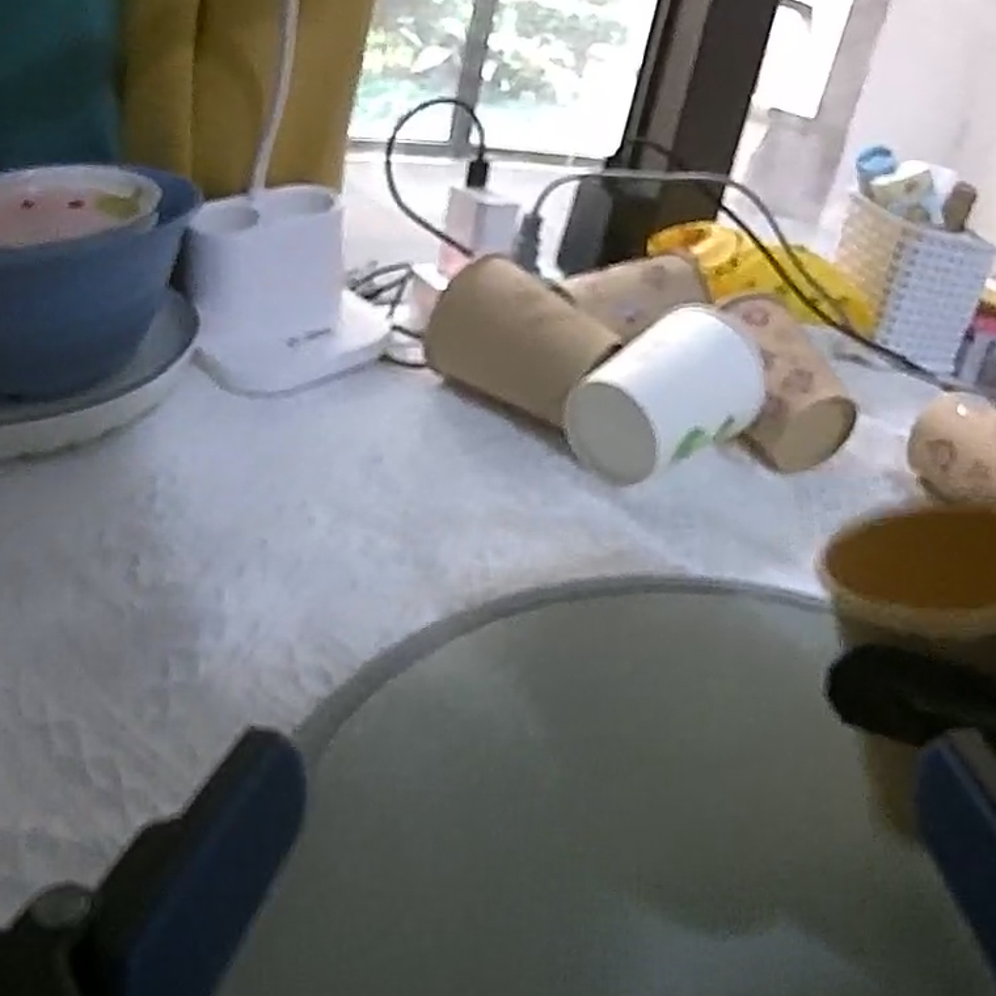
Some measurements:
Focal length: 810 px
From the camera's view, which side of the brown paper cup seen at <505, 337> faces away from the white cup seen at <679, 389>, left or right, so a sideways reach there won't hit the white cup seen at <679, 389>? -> left
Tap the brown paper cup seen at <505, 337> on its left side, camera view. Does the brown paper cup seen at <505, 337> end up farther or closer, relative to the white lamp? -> farther
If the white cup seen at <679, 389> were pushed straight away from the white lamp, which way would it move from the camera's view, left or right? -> right
